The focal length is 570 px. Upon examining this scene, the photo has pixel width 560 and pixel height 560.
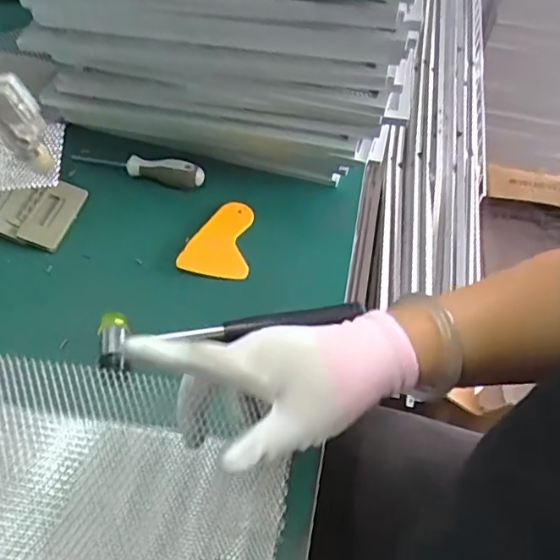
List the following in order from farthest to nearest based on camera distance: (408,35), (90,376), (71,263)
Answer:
1. (71,263)
2. (408,35)
3. (90,376)

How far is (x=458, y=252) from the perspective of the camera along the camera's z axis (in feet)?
3.347

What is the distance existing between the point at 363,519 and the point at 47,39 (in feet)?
1.920

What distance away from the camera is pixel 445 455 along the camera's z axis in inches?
24.98

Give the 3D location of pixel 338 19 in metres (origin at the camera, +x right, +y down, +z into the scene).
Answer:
(0.047, -0.209, 0.459)

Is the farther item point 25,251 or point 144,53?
point 25,251

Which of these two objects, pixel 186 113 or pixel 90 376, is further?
pixel 186 113

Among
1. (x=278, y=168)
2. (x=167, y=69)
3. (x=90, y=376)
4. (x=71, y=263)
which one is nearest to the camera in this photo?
(x=90, y=376)

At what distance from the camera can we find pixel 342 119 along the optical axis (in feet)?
1.793

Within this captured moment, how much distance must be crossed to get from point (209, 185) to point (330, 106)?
17.8cm

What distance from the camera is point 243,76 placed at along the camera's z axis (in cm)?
52.4

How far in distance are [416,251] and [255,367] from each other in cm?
76.2

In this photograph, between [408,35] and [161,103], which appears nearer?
[408,35]

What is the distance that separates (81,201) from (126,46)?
17.8 cm

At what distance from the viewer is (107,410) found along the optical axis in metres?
0.371

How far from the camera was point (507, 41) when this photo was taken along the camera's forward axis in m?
1.444

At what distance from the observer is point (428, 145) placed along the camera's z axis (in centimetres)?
93.8

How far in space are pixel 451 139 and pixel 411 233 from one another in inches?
7.02

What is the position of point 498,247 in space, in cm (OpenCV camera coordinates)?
(46.0, -6.9, 120.3)

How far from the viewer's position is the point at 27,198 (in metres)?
0.602

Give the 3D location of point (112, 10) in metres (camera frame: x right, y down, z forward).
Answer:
(-0.141, -0.227, 0.479)

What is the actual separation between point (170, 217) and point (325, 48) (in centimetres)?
24.2

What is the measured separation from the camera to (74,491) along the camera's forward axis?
366 millimetres
